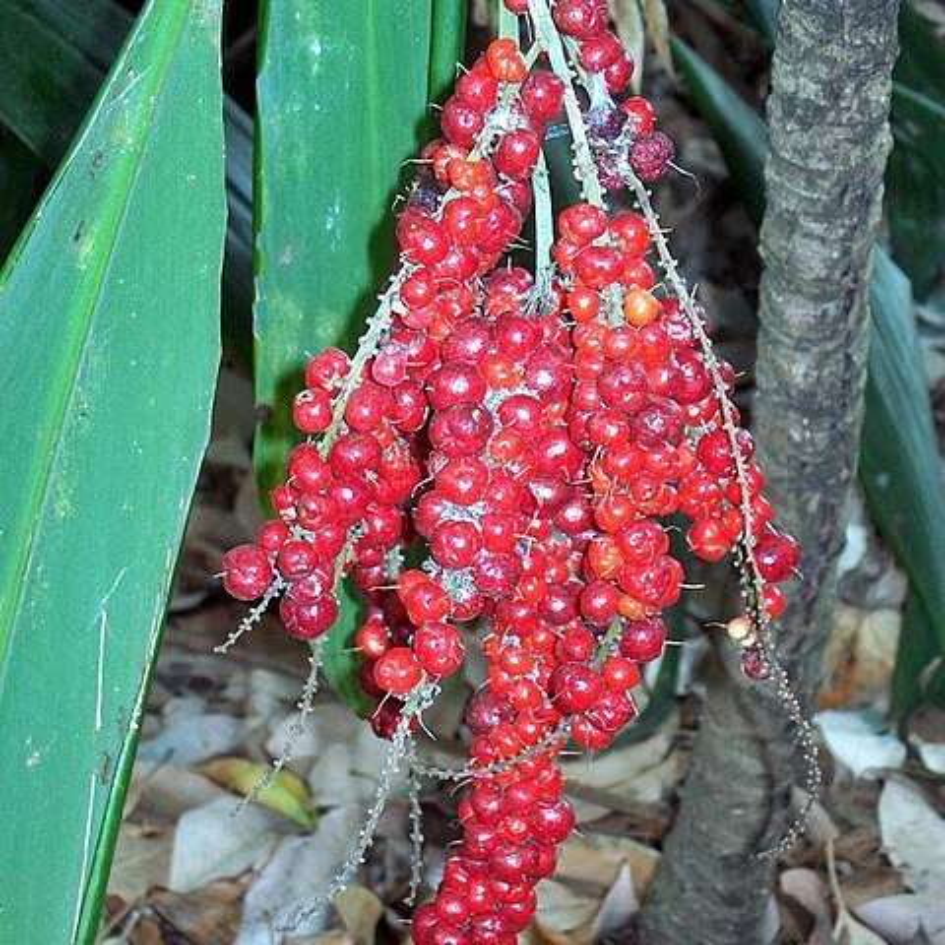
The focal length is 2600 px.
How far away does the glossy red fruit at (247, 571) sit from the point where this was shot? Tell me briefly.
That's 20.0 inches.
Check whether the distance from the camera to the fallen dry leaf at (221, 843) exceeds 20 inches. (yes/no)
Yes.
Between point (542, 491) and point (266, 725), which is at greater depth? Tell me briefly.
Point (266, 725) sits farther back.
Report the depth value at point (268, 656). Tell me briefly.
Around 37.8 inches.
